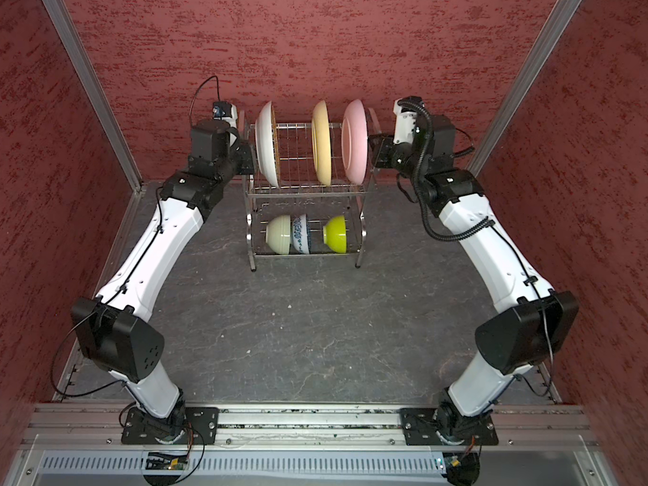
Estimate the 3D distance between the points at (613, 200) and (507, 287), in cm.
46.0
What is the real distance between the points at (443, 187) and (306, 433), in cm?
59.6
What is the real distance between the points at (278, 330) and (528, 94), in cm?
94.5
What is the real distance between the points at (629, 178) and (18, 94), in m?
1.250
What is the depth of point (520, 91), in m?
0.973
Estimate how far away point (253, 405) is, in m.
0.797
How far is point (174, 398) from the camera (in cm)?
65.0
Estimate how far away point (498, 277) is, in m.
0.485
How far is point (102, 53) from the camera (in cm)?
91.1
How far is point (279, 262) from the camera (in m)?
1.027
